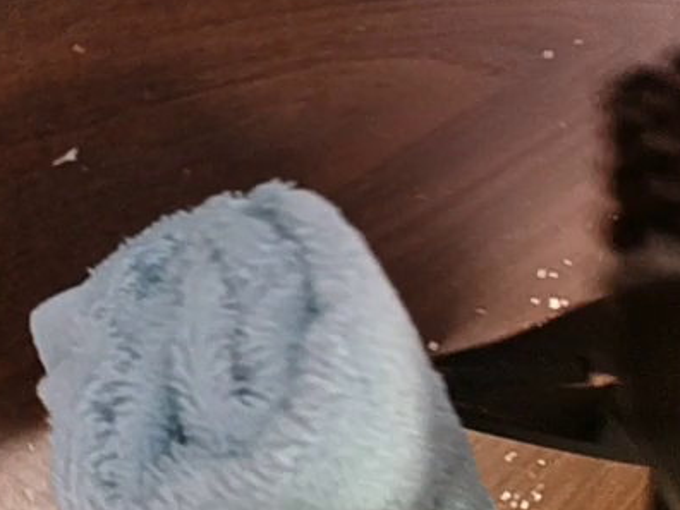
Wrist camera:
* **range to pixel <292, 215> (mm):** 98
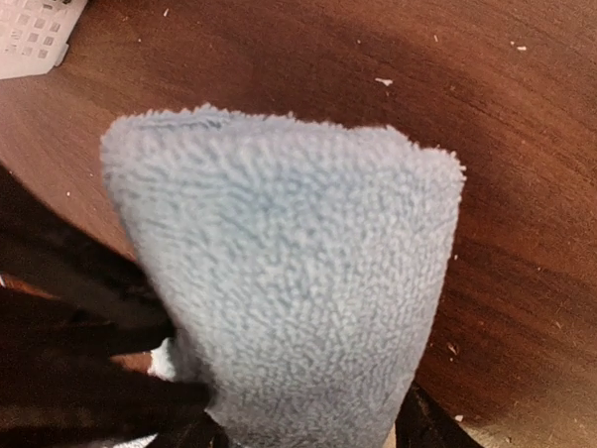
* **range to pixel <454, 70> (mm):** 91
